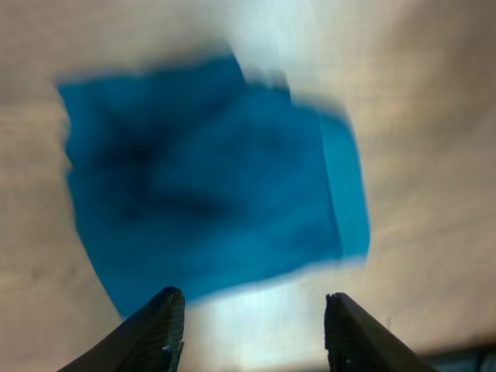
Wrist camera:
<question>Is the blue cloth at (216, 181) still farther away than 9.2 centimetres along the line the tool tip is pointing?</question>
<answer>Yes</answer>
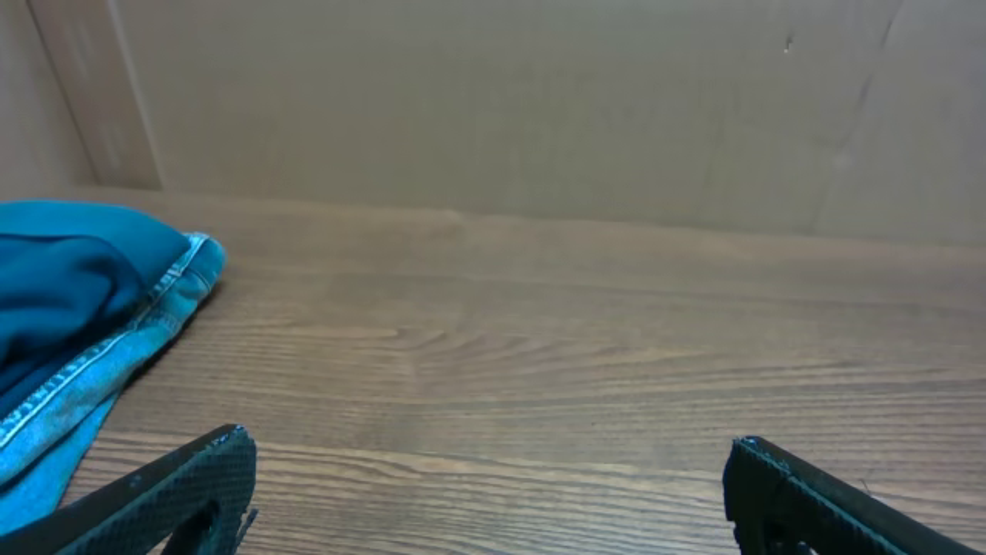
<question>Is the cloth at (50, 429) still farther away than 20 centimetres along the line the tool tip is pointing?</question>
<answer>No</answer>
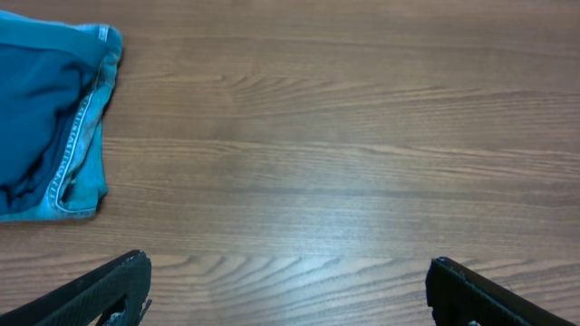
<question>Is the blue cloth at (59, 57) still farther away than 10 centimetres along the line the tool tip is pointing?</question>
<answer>Yes</answer>
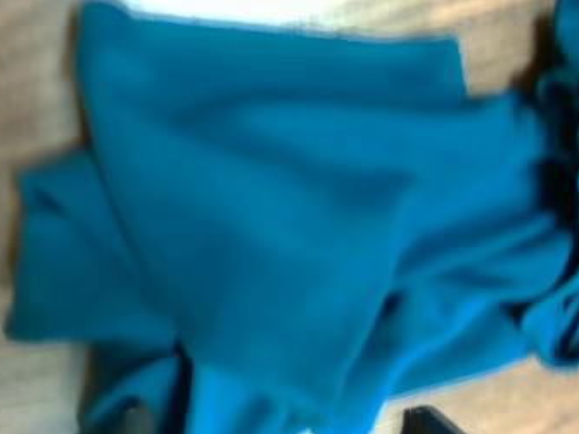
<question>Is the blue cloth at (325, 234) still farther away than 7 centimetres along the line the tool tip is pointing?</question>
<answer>Yes</answer>
